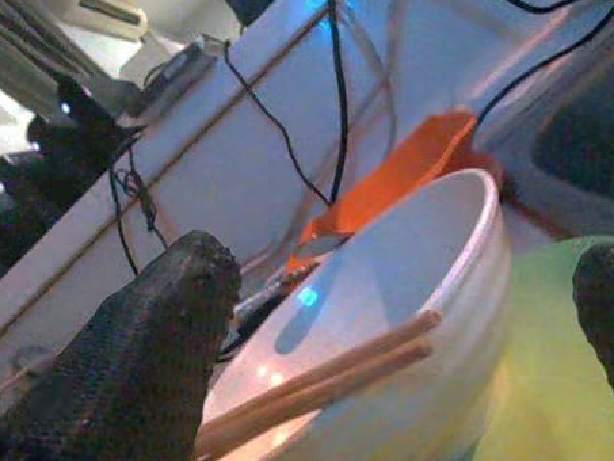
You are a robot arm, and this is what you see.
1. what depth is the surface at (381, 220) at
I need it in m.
0.275m.
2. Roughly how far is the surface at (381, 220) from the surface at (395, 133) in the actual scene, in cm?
31.0cm.
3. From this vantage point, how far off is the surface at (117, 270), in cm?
62.4cm.
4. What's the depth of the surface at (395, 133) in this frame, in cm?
56.5cm.
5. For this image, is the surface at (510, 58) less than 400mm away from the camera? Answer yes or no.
No.
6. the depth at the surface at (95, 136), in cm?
63.7cm.
